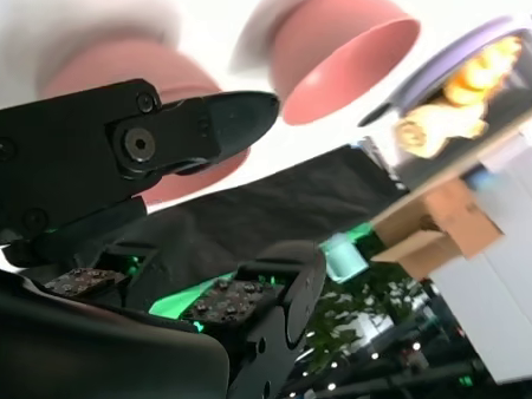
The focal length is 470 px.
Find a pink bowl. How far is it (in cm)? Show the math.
Location: (344, 38)
Opposite edges: (274, 87), (396, 6)
Span in the image = sqrt((396 - 274)^2 + (87 - 6)^2) = 146 px
Actual span ≈ 9.4 cm
Depth = focal length * actual span / span in the image = 470 * 9.4 / 146 = 30.3 cm
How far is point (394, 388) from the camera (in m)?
5.092
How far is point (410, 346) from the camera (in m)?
5.010
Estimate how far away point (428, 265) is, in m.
2.003
